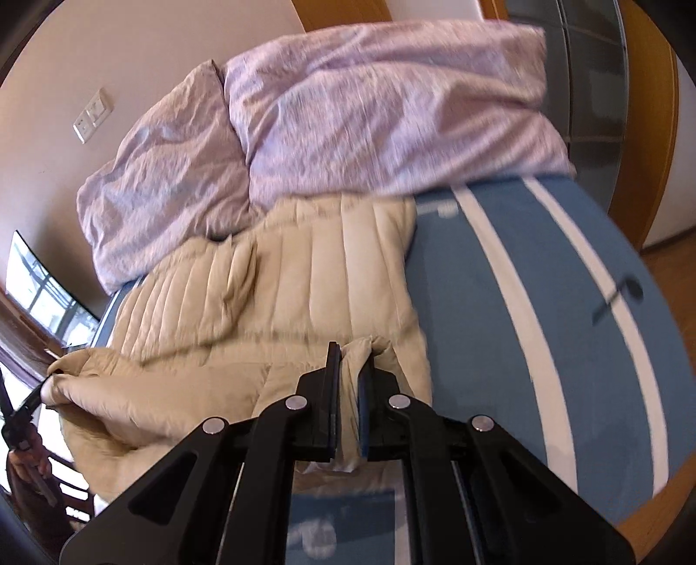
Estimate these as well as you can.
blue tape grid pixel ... No blue tape grid visible
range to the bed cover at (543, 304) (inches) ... 9
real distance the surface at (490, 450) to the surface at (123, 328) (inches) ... 22
